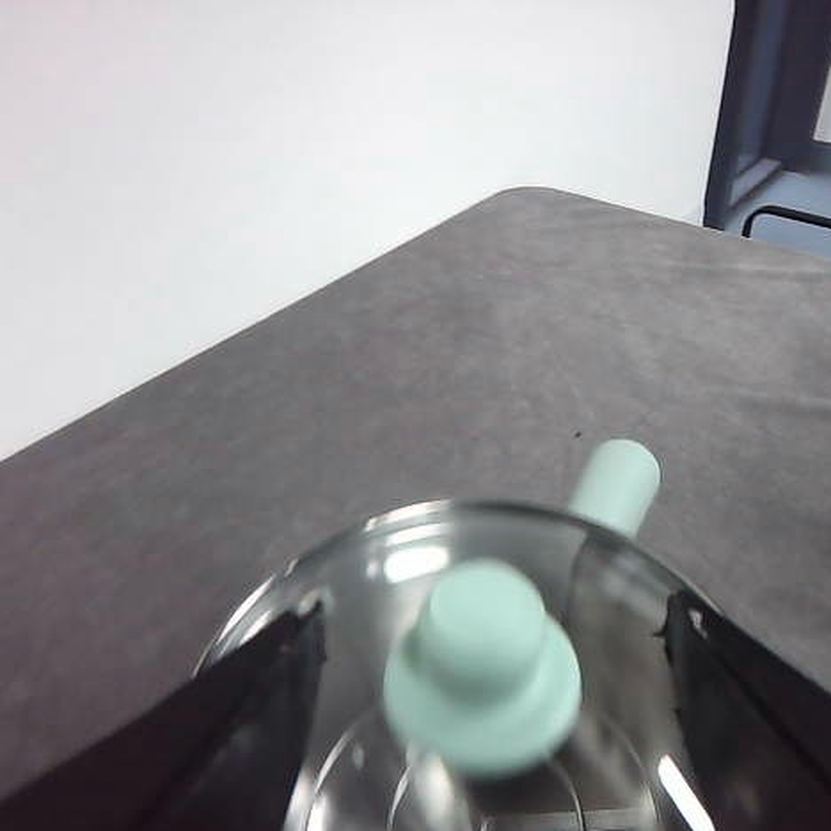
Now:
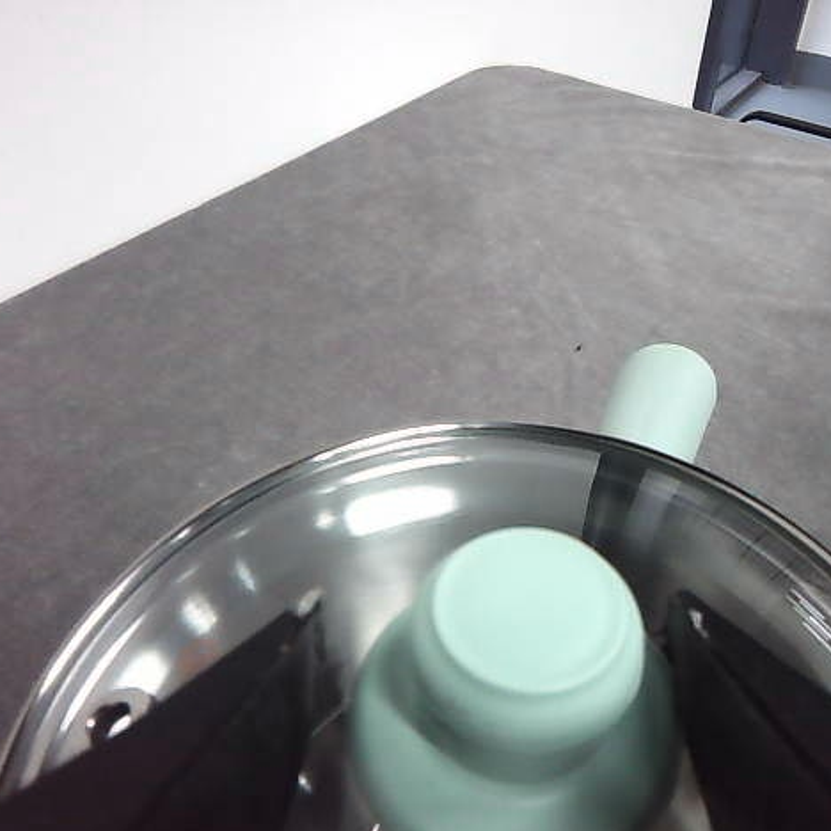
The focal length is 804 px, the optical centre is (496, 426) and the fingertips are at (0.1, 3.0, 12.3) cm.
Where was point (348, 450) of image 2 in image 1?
[384, 522]
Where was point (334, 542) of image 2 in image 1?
[379, 587]
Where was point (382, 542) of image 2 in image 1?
[411, 586]
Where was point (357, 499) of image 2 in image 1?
[390, 558]
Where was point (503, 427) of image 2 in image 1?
[490, 504]
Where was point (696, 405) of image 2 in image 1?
[640, 489]
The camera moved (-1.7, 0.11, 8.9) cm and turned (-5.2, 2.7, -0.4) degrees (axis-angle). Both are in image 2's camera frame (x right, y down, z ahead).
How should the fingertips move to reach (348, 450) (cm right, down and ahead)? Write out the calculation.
Same point in image 1: (384, 522)
Lens distortion: small
Corrected for the turn = (384, 522) rotated by (5.2, -2.7, 0.4) degrees = (346, 448)
Disparity in x = 346 − 348 = -2 px, too small to triangulate
Depth ≈ 18.6 cm
Right of the camera = (x − centre x) × depth / focal length = (348 − 496) × 18.6 / 804 = -3.4 cm
Down from the camera = (y − centre y) × depth / focal length = (450 − 426) × 18.6 / 804 = 0.6 cm
Offset = (right, down, depth) − fingertips = (-3.4, 0.6, 18.6) − (0.1, 3.0, 12.3) = (-3.5, -2.4, 6.3) cm
If I closed now, would that point be between the fingertips? no
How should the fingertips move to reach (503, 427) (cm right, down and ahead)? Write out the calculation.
Same point in image 1: (490, 504)
Lens distortion: small
Corrected for the turn = (490, 504) rotated by (5.2, -2.7, 0.4) degrees = (452, 431)
Disparity in x = 452 − 503 = -51 px
Pixels from centre = 452 − 496 = -44 px
Depth = (focal length × move right − pixels from centre × move ahead) / disparity = (804 × (-1.7) − (-44) × 8.9) / (-51) = (-1366.8 − (-391.6)) / (-51) = -975.2 / (-51) = 19.1 cm
Right of the camera = (x − centre x) × depth / focal length = (503 − 496) × 19.1 / 804 = 0.2 cm
Down from the camera = (y − centre y) × depth / focal length = (427 − 426) × 19.1 / 804 = 0.0 cm
Offset = (right, down, depth) − fingertips = (0.2, 0.0, 19.1) − (0.1, 3.0, 12.3) = (0.1, -3.0, 6.8) cm
If I closed now, would that point be between the fingertips? no
